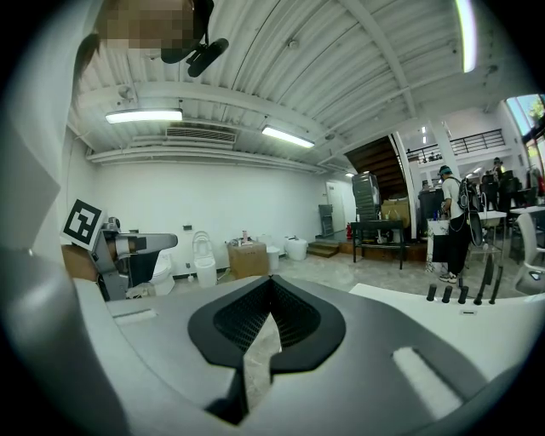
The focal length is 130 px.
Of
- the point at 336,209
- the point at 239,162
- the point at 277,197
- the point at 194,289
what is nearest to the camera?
the point at 194,289

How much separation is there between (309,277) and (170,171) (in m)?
3.240

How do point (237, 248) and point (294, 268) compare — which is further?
point (294, 268)

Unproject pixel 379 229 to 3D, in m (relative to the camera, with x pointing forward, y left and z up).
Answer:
(1.893, -1.853, -0.281)

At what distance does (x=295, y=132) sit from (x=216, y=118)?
147.6 centimetres

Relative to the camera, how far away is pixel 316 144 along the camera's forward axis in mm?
2731

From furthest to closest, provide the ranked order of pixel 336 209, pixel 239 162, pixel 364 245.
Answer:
pixel 336 209 > pixel 239 162 > pixel 364 245

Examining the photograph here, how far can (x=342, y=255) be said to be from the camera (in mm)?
2674

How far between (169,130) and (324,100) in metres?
2.432

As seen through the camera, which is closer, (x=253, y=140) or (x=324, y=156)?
(x=253, y=140)

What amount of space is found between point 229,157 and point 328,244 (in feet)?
10.164

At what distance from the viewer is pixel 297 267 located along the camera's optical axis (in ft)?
7.946

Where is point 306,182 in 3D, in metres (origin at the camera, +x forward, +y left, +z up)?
(3.774, -0.964, 0.939)

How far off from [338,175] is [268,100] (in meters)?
4.184

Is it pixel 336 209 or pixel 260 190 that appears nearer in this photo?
pixel 260 190

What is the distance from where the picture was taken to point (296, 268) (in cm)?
237.8

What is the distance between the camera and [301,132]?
230.7 cm

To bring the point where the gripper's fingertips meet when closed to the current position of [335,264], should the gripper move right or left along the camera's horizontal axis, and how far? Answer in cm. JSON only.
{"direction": "right", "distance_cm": 120.3}

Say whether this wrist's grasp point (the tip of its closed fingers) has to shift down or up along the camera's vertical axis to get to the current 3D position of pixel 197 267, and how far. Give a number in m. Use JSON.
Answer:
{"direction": "down", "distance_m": 0.775}

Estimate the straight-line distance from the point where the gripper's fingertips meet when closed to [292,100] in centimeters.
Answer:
222.0

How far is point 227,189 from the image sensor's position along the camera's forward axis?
262.8cm

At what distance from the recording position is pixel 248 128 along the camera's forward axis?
6.387ft

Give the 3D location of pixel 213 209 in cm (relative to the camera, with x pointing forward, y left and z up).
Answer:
(245.5, 123.1, 7.5)

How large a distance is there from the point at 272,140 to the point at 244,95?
1283 millimetres

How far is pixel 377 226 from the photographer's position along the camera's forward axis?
186.3 centimetres

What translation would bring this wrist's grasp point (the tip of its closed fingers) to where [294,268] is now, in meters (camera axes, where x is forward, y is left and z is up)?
(2.282, -0.397, -1.027)

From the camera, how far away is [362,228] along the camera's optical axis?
82.48 inches
